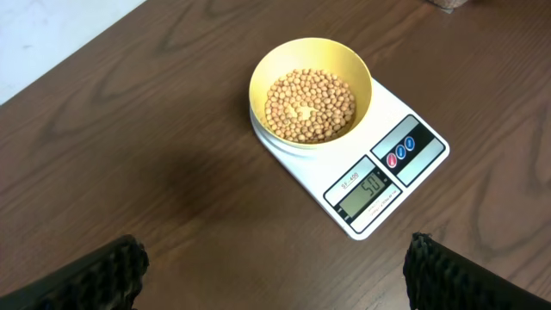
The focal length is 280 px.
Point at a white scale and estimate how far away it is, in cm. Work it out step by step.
Position in the image: (360, 176)
Edge pixels: (300, 183), (390, 92)
Apparent size = sqrt((390 - 300)^2 + (183 - 92)^2) = 128 px
Physical size ≈ 15.1 cm
Distance = focal length * physical size / apparent size = 280 * 15.1 / 128 = 33.0 cm
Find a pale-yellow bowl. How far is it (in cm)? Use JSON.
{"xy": [308, 52], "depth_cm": 31.0}
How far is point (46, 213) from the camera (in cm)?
33.9
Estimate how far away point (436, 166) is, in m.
0.301
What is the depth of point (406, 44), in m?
0.378
